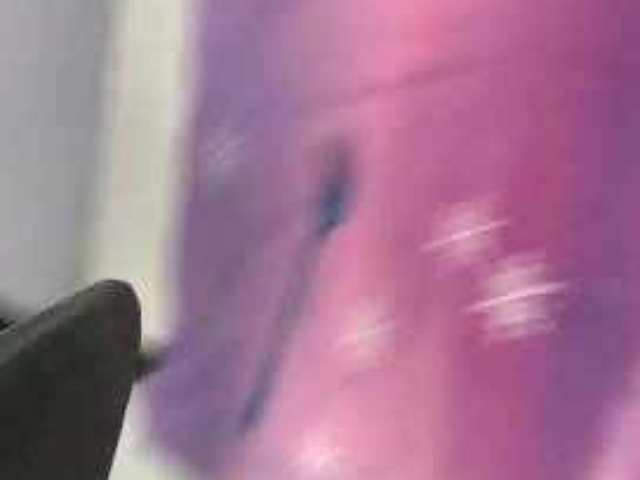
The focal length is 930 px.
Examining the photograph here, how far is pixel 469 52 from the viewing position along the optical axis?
18.19 inches

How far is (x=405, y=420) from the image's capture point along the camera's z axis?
1.652 ft

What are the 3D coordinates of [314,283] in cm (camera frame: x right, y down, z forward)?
(-0.2, 2.5, 55.4)

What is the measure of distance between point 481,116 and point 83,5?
1.658 feet

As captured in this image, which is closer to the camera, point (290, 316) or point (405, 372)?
point (405, 372)

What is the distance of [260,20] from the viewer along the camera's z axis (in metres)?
0.584

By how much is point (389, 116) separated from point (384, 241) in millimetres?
69

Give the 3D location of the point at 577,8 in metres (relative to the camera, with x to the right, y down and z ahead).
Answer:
(0.120, -0.108, 0.414)

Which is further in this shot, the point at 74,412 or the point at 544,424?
the point at 544,424

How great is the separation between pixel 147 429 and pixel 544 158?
38.9 cm

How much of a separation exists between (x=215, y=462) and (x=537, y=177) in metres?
0.317

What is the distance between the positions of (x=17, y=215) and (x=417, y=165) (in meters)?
0.475

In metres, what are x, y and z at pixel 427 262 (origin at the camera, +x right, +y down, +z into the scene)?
(0.057, 0.012, 0.488)

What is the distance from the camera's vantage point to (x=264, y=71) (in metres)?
0.581

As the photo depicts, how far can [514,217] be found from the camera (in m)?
0.447

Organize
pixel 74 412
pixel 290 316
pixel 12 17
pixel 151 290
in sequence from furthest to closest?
pixel 12 17
pixel 151 290
pixel 290 316
pixel 74 412

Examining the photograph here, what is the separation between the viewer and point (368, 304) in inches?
20.49

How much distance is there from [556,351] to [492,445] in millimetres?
63

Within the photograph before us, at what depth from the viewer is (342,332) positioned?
0.538 metres

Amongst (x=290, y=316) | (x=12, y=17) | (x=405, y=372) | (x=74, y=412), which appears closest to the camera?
(x=74, y=412)

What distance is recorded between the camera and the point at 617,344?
40.7cm

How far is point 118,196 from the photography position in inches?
28.22

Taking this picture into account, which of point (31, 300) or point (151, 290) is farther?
point (31, 300)
